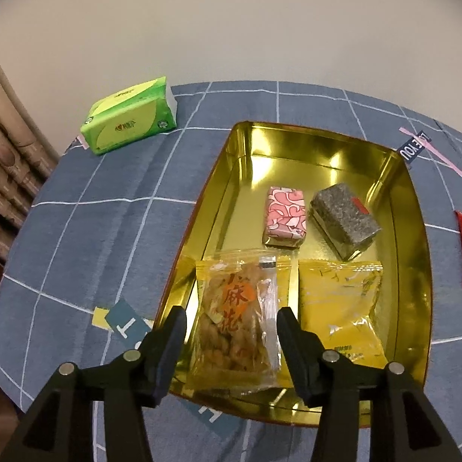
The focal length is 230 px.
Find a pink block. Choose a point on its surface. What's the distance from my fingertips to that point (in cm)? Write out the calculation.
Where the fingertips would meet: pixel (230, 309), depth ~ 13.1 cm
Pink block: pixel (285, 215), depth ~ 17.6 cm
Forward = object depth - fingertip depth = 17.6 - 13.1 = 4.5 cm
Right of the fingertips ~ 4.3 cm
Down from the fingertips ~ -6.1 cm
Straight-line distance = sqrt(forward**2 + right**2 + down**2) = sqrt(4.5**2 + 4.3**2 + (-6.1)**2) = 8.7 cm
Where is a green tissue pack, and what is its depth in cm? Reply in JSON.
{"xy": [130, 116], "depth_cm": 25.0}
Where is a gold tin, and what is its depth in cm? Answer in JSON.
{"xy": [227, 167], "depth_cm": 20.1}
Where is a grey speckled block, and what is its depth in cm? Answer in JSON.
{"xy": [344, 220], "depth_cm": 16.7}
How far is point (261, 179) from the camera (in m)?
0.226
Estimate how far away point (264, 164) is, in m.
0.235
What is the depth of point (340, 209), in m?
0.172
